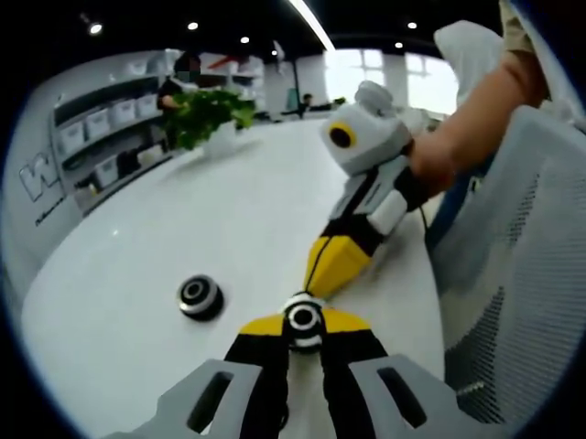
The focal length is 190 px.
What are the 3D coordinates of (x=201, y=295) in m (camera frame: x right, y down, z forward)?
(-0.081, 0.059, 0.139)

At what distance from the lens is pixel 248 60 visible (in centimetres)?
285.9

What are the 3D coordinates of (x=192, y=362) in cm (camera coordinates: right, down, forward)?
(-8.4, 10.7, 10.6)

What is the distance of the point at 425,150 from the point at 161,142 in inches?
114.65

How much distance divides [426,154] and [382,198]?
77 mm

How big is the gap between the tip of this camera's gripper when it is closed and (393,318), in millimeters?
70

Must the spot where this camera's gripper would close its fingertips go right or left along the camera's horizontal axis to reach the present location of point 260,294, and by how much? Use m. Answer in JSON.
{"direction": "left", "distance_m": 0.038}

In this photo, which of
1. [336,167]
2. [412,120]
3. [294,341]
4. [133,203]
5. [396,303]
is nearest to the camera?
[294,341]

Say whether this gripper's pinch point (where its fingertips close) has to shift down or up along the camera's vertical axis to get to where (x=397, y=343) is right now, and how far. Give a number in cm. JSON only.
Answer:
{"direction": "down", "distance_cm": 2.7}

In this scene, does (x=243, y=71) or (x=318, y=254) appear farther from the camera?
(x=243, y=71)

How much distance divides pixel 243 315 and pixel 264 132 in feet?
3.674

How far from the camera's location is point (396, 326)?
0.392ft

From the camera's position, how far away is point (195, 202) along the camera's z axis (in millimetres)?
345

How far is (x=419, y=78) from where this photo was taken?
3061 millimetres

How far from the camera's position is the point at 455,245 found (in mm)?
146

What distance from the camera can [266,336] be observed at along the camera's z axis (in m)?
0.084

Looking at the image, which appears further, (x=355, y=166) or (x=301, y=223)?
(x=301, y=223)

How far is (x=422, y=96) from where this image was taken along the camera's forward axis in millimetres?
3302

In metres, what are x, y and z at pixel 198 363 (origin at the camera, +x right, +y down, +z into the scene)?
(-0.078, 0.107, 0.106)

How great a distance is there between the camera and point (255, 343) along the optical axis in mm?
77

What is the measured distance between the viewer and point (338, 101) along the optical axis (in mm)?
3211

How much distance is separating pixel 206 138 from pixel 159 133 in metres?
2.341

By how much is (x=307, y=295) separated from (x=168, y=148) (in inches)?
110.98

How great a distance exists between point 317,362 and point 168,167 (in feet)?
3.216

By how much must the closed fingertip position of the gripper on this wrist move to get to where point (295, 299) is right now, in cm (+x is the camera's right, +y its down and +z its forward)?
(-0.7, -0.5, 1.8)

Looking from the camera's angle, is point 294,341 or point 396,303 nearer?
point 294,341

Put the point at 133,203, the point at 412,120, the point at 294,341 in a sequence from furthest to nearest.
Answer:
the point at 412,120
the point at 133,203
the point at 294,341
